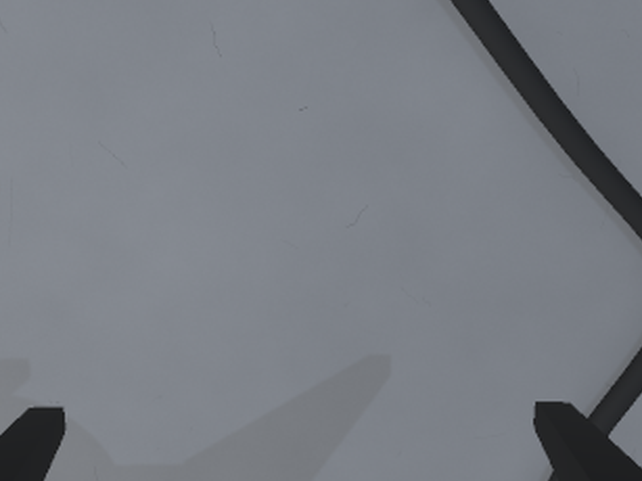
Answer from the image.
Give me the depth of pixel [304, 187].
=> 202 millimetres.
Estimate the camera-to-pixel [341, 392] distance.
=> 221 millimetres.
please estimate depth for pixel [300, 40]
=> 191 millimetres.
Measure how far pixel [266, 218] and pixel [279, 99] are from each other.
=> 30 millimetres.
